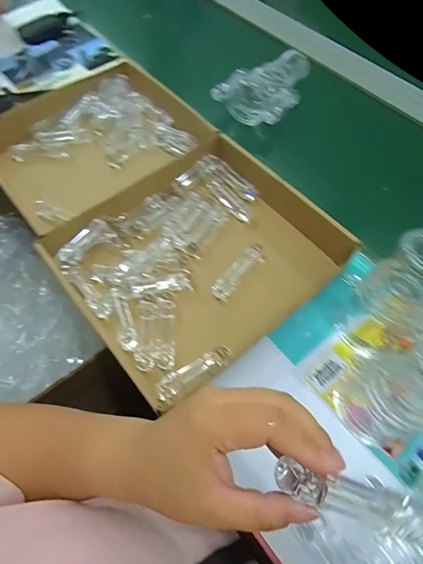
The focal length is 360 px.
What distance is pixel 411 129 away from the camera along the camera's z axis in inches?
33.81

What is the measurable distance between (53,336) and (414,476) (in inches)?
22.41

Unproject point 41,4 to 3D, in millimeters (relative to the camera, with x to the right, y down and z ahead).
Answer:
(-400, -655, 850)

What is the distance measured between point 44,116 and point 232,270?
451 mm

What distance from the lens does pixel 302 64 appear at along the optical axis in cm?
69.9

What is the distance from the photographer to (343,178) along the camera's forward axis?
96.5cm

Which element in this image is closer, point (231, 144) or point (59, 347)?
point (231, 144)

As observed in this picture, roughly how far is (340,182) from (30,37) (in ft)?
2.674

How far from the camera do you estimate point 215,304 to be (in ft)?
1.554

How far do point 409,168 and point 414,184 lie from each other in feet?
0.138

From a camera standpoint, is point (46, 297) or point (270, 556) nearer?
point (270, 556)

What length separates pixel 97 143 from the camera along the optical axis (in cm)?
62.5

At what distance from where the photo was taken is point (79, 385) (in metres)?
0.549

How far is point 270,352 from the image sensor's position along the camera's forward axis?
42.8 centimetres

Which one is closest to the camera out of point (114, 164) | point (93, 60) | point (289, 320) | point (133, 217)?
point (289, 320)

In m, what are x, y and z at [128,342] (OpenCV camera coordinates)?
(-0.099, 0.072, 0.429)

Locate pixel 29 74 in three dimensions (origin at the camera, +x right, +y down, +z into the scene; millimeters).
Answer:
(-379, -433, 753)

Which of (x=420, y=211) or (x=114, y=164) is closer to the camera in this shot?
(x=114, y=164)

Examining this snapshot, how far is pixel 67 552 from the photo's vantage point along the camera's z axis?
21.6 centimetres

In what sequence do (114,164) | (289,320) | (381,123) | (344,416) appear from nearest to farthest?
(344,416)
(289,320)
(114,164)
(381,123)

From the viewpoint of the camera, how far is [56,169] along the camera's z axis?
0.617 metres

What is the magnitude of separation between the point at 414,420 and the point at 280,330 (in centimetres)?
17.3
